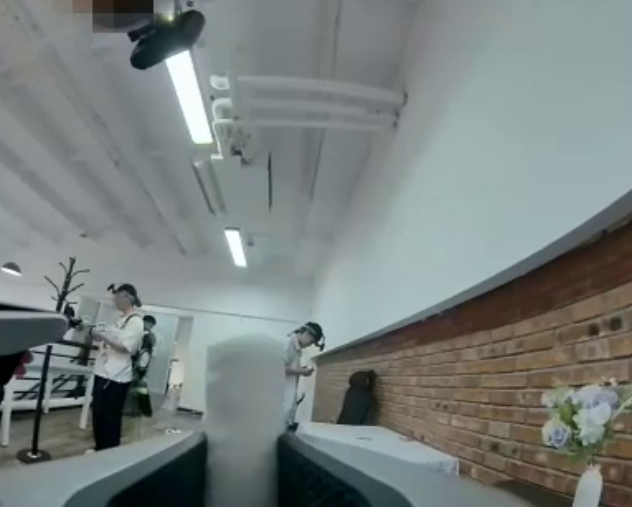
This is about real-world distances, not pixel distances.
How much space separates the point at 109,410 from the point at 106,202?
3.348m

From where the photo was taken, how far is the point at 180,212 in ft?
11.748

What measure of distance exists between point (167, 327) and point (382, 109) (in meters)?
4.629

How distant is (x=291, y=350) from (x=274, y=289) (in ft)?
9.144

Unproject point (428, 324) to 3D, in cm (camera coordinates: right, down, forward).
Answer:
(64.4, 37.1, 137.1)

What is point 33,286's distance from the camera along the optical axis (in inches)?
110.45

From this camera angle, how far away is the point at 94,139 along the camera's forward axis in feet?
7.142

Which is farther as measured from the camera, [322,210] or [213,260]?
[213,260]

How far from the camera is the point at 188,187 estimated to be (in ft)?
10.224

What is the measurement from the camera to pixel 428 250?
1.291 meters

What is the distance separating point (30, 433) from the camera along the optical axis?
820 millimetres

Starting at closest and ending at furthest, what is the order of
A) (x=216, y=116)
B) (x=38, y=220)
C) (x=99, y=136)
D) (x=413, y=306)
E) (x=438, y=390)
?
(x=438, y=390)
(x=413, y=306)
(x=216, y=116)
(x=99, y=136)
(x=38, y=220)

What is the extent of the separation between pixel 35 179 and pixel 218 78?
11.913 feet

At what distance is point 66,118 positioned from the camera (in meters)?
1.816

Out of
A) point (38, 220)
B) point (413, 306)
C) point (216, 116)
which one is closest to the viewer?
point (413, 306)

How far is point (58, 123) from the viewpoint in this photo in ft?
5.966

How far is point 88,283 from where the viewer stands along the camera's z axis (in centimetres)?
359.4

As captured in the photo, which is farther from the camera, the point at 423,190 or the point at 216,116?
the point at 216,116

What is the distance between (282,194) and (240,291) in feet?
7.520

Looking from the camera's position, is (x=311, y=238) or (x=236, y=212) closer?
(x=236, y=212)

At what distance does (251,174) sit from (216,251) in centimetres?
285.0

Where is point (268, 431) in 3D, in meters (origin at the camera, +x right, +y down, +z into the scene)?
(-0.016, 0.070, 0.081)

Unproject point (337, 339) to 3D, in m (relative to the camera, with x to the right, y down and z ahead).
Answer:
(0.269, 0.944, 2.721)
